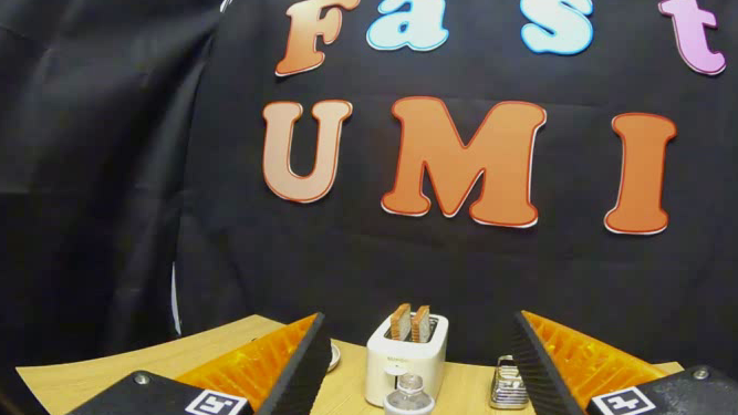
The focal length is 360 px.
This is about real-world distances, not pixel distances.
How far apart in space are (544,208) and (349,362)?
0.555 m

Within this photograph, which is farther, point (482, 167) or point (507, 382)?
point (482, 167)

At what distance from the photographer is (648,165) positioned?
1.958ft

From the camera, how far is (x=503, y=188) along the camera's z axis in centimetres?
72.1

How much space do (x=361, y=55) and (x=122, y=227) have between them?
928mm

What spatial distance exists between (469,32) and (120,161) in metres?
1.084

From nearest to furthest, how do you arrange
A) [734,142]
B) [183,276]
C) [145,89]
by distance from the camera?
[734,142] < [145,89] < [183,276]

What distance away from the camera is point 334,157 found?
0.898 m

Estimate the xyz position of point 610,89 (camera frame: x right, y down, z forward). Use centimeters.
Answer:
(53.1, -29.4, 63.5)

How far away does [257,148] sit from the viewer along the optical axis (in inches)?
40.23

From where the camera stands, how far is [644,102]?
60.2 centimetres

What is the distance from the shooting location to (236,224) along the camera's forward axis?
1.048m

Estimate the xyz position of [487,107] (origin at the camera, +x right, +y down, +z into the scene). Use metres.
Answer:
(0.260, -0.253, 0.747)

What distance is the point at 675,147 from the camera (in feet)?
1.874

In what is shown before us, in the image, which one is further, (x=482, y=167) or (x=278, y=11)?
(x=278, y=11)

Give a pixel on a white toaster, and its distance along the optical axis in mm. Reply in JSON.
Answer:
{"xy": [405, 358], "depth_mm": 525}

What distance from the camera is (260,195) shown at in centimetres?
100.9

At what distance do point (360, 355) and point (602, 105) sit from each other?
0.827 meters
